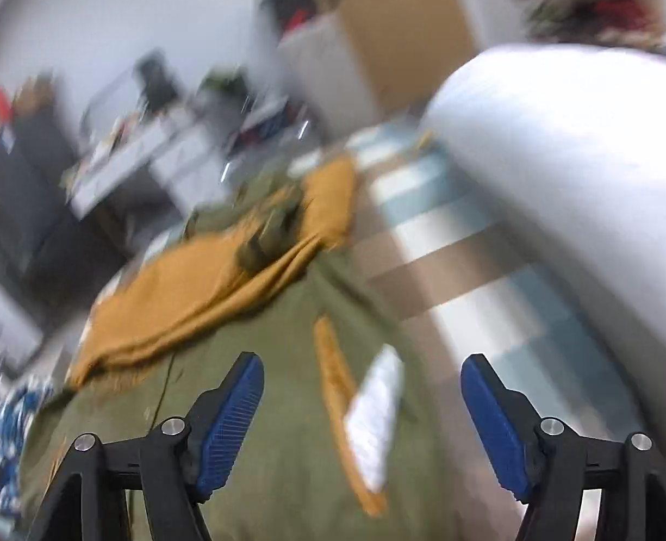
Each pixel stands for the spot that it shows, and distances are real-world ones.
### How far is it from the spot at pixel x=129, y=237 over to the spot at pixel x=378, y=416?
209.7 centimetres

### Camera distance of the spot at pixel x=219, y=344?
29.1 centimetres

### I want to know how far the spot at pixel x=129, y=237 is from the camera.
180.0 centimetres

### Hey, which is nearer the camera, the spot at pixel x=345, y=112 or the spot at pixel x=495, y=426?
The spot at pixel x=495, y=426

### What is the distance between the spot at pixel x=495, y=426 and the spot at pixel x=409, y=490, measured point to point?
8.9 centimetres

